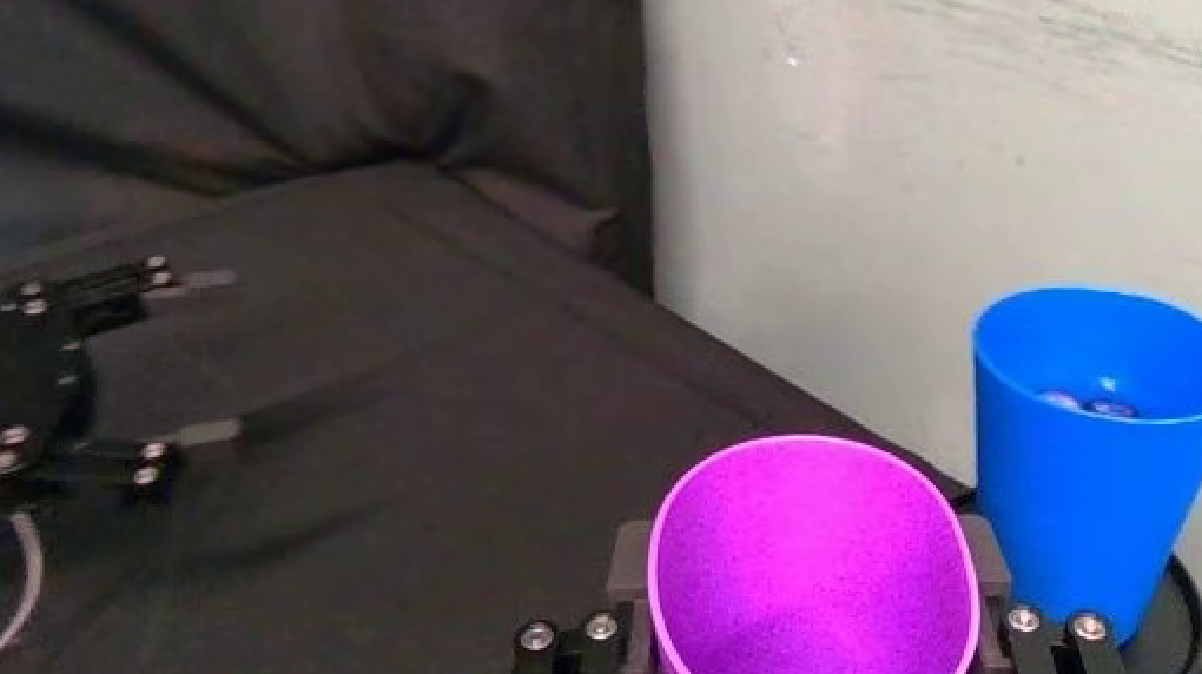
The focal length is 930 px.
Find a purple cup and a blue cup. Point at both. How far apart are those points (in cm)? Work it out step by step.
Purple cup: pixel (814, 585), depth ≈ 17.0 cm
Blue cup: pixel (1085, 491), depth ≈ 20.7 cm
Offset in the image plane ≈ 6.4 cm
Depth offset = 20.7 − 17.0 = 3.7 cm
Straight-line distance = √(offset in the image plane² + depth offset²) = √(6.4² + 3.7²) = 7.4 cm
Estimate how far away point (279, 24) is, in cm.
70.1
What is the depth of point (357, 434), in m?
0.48
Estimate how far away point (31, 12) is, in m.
0.62
